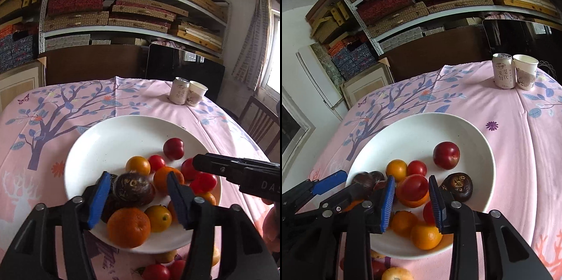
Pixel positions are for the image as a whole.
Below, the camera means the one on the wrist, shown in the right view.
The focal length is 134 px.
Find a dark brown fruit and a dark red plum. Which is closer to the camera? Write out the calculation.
Dark brown fruit: pixel (458, 186), depth ≈ 15.5 cm
Dark red plum: pixel (446, 155), depth ≈ 17.9 cm
Depths: 15.5 < 17.9
Closer: dark brown fruit
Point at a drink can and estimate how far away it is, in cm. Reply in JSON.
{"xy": [503, 70], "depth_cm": 23.7}
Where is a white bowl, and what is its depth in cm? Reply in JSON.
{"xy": [417, 132], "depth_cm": 27.4}
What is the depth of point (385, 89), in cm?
58.0
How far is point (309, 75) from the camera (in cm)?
95.2
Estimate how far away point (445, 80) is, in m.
0.41
